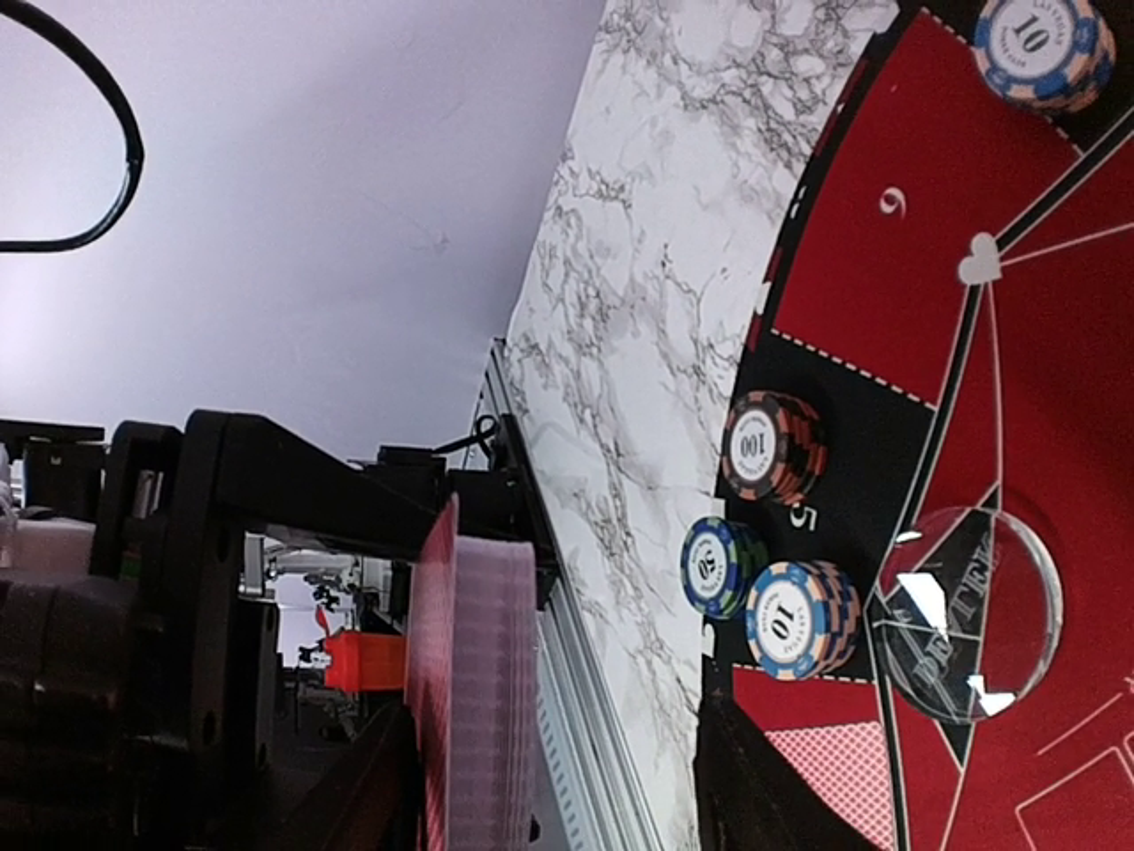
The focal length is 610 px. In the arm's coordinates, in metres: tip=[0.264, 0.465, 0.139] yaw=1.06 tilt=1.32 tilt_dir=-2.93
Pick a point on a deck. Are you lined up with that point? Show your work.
Deck: pixel (470, 692)
Going straight down, the gripper lands at: (956, 660)
Gap right in the picture ~ 0.008 m (measured parallel to the ground, though from here the point appears left of the landing spot)
Gap up in the picture ~ 0.008 m (measured parallel to the ground, though from here the point appears below the landing spot)
Picture right, in the arm's axes = (cos(yaw), sin(yaw)) = (cos(1.06), sin(1.06)) = (0.489, 0.872)
Picture up, in the arm's axes = (-sin(yaw), cos(yaw)) = (-0.872, 0.489)
Move = gap right * picture right + gap up * picture up = 0.008 * (0.489, 0.872) + 0.008 * (-0.872, 0.489) = (-0.003, 0.011) m
Target = tip + move = (0.264, 0.465) + (-0.003, 0.011) = (0.261, 0.476) m
Length of the move = sqrt((-0.003)**2 + 0.011**2) = 0.011 m
Lined up (within 0.02 m)? 0.011 < 0.02, so yes
